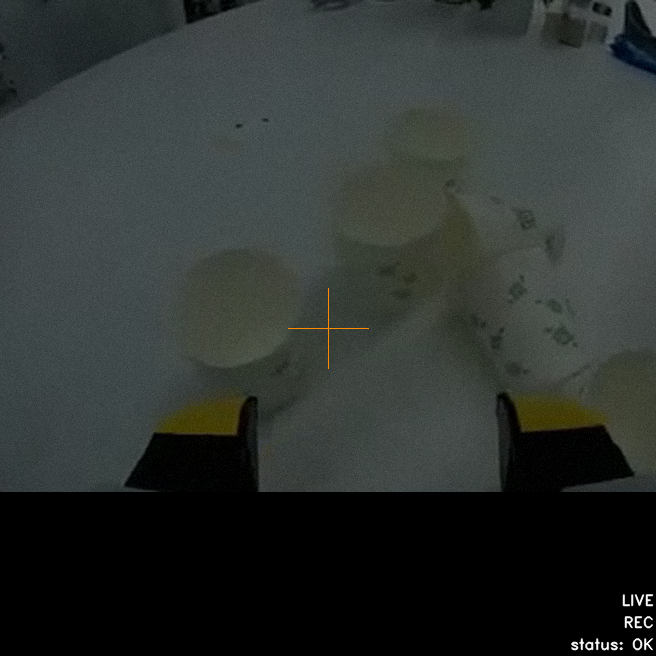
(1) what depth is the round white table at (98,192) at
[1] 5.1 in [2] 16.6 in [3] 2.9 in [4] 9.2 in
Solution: 2
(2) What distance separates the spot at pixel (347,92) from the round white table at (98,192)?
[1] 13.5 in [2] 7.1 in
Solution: 1
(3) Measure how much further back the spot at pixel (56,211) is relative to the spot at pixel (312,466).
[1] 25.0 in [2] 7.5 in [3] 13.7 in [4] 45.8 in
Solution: 2
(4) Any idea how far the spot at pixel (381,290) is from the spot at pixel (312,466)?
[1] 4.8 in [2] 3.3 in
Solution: 1
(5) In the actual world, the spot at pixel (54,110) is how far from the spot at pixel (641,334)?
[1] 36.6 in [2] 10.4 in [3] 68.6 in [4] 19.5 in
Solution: 1
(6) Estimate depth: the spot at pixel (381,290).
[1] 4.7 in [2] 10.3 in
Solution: 2
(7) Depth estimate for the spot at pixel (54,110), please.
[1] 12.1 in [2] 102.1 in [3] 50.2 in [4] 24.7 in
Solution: 4
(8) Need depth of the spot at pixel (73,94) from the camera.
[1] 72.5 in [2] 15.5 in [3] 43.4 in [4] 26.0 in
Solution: 4
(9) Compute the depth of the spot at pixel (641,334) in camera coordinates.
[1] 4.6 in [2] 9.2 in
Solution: 2
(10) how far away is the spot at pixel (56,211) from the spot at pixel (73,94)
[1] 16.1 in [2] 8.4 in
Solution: 1
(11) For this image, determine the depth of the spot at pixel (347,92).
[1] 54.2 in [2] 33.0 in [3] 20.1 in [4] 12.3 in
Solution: 3
